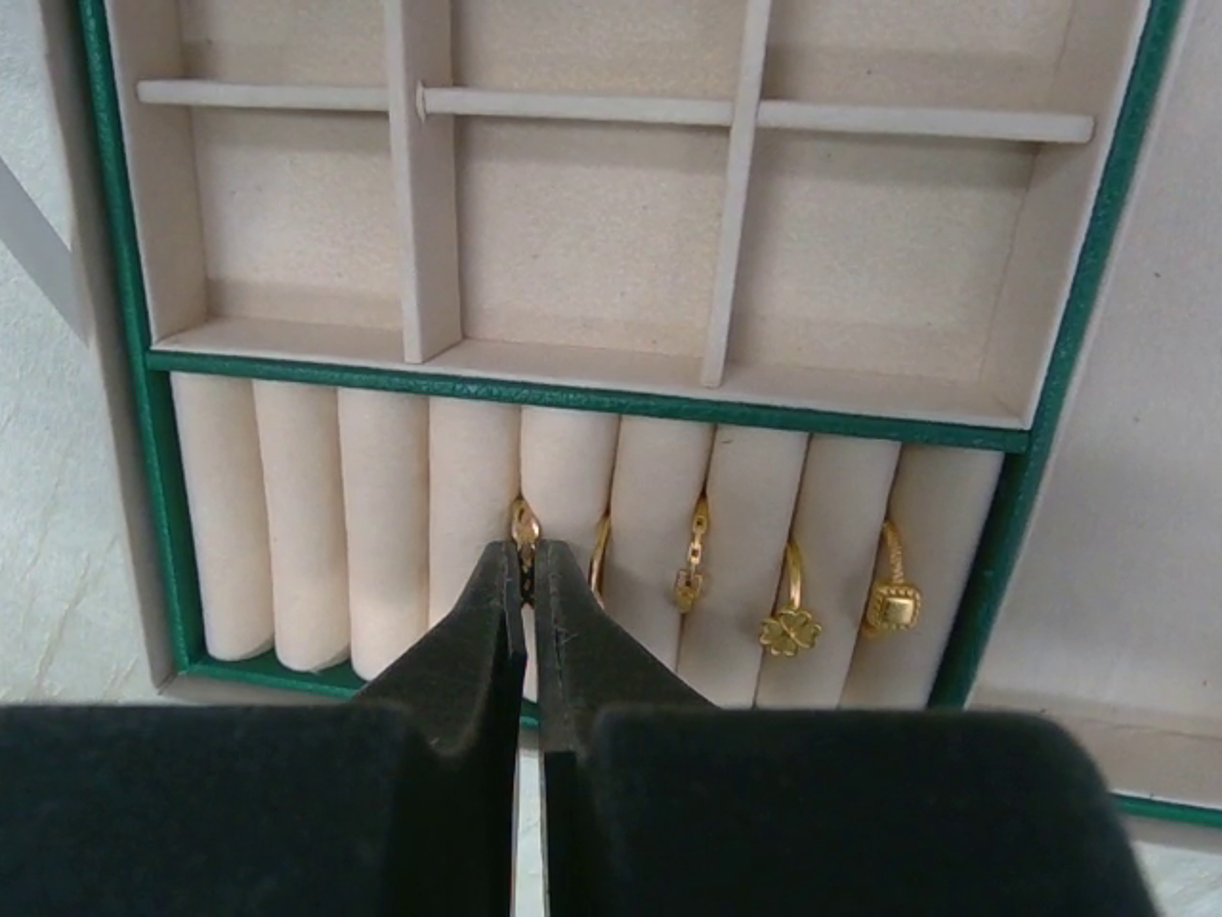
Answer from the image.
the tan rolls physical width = 0.015 meters
